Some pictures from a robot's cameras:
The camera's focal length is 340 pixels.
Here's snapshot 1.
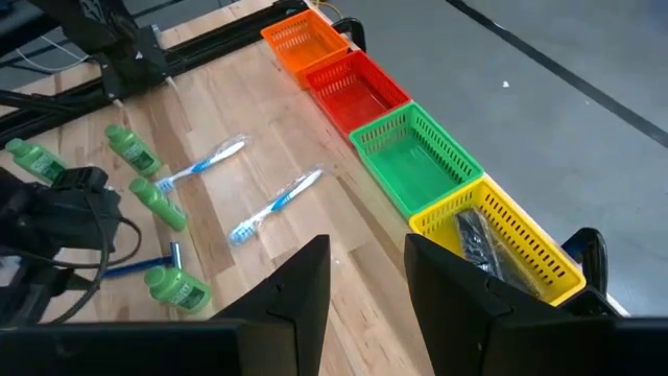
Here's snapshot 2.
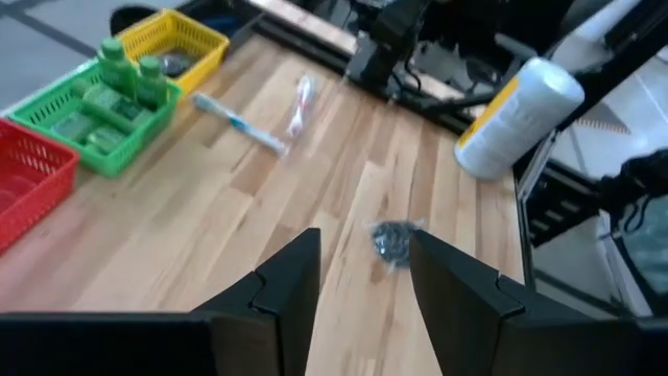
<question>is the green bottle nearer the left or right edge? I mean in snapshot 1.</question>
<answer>left</answer>
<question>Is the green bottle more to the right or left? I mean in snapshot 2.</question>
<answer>left</answer>
